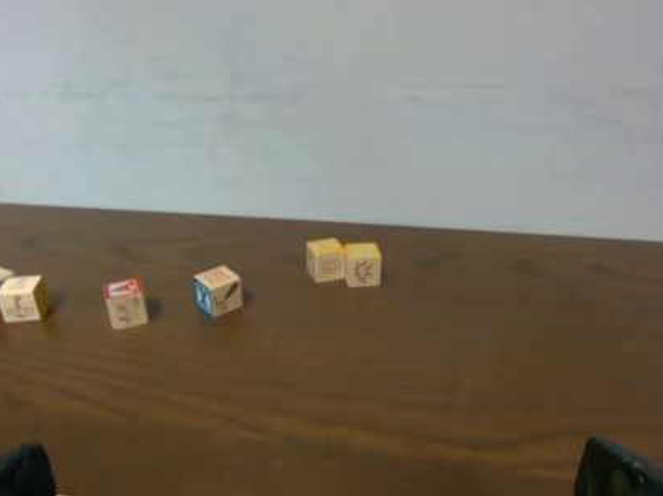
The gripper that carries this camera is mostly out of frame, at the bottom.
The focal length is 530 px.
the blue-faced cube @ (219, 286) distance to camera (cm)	43.1
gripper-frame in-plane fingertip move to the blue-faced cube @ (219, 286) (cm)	7.1 left, then 10.4 down
